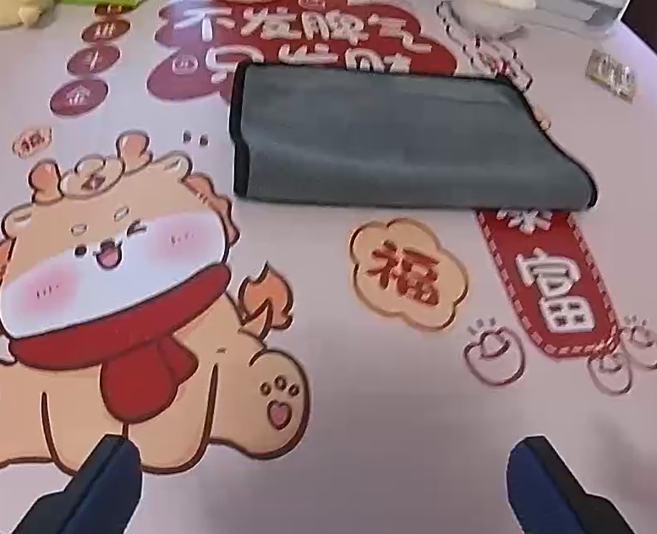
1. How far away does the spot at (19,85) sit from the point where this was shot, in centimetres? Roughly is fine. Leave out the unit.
43
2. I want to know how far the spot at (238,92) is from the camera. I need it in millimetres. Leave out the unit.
418
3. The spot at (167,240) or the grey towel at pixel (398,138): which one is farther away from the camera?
grey towel at pixel (398,138)
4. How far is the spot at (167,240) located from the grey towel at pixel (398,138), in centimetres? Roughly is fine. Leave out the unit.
21
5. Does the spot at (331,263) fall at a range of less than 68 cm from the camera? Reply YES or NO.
YES
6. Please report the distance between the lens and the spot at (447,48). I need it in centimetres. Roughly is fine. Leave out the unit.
57
